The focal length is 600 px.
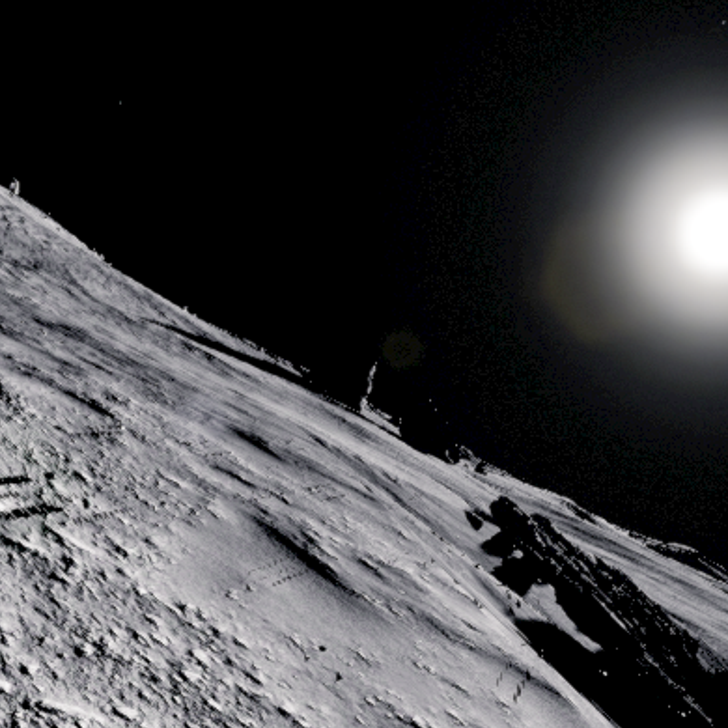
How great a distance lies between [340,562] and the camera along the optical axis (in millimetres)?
3909

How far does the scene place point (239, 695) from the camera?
1.81m

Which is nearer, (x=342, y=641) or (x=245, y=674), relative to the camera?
(x=245, y=674)

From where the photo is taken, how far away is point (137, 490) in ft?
10.5

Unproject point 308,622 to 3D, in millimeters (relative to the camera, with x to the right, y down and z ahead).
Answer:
(-260, 1187, 2674)

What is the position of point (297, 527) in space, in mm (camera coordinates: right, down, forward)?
(-492, 1187, 4231)

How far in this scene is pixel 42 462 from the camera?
280 cm

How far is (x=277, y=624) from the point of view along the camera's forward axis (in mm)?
2478

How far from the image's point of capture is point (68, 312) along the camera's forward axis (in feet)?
60.8

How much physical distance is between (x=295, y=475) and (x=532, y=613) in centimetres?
501

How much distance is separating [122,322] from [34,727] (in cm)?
2635

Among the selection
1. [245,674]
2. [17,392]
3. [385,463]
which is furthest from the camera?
[385,463]

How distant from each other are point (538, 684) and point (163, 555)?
2.40m

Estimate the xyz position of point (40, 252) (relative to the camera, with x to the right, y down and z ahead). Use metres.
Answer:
(-21.86, -7.35, 38.65)

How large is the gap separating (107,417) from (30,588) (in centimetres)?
304

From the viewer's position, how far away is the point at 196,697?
5.44 ft

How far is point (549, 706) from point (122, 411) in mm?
3935

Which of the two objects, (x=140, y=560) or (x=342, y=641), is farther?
(x=342, y=641)

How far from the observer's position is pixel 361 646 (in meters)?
2.72

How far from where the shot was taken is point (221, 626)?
2.20 m

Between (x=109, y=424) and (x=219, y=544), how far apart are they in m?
1.77

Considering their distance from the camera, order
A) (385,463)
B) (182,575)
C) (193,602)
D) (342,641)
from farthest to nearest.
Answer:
(385,463) > (342,641) > (182,575) > (193,602)

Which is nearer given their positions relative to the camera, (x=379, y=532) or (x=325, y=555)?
(x=325, y=555)
